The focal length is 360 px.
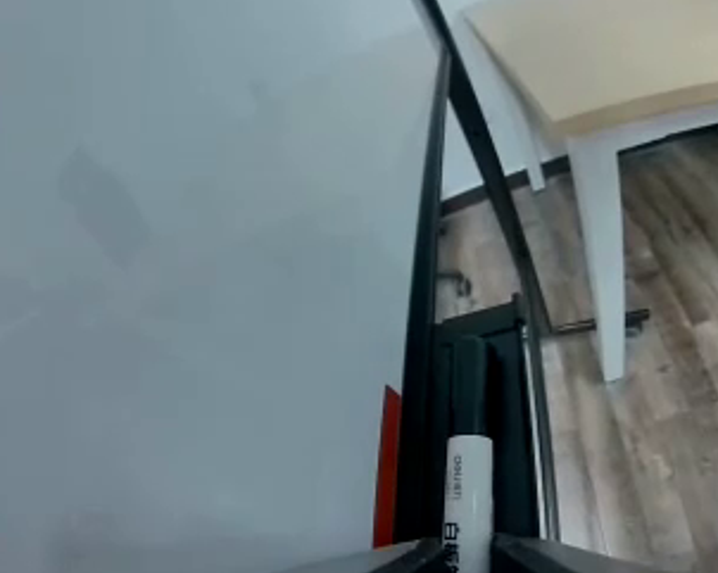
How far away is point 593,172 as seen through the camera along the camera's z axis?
391mm

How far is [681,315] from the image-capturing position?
2.427ft

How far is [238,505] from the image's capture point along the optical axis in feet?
0.208

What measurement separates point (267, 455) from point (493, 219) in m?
1.396

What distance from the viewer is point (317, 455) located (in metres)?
0.085

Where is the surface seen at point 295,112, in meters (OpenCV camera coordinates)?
(-0.022, -0.058, 0.122)

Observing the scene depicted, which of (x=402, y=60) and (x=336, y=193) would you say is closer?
(x=336, y=193)

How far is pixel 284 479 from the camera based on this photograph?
0.245 ft

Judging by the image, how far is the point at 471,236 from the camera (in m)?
1.325

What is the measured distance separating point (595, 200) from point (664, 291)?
2.252ft

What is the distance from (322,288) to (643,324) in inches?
41.16

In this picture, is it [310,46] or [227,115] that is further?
[310,46]

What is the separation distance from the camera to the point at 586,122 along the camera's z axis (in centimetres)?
33.9

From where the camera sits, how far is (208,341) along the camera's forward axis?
0.237 feet

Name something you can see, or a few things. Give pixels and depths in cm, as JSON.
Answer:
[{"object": "white whiteboard marker", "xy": [467, 571], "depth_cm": 8.6}, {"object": "black tray", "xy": [486, 391], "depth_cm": 12.0}]

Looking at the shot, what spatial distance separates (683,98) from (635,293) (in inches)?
30.26

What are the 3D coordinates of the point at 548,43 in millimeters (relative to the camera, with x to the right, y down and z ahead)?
(282, -420, 504)

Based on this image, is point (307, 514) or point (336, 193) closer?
point (307, 514)
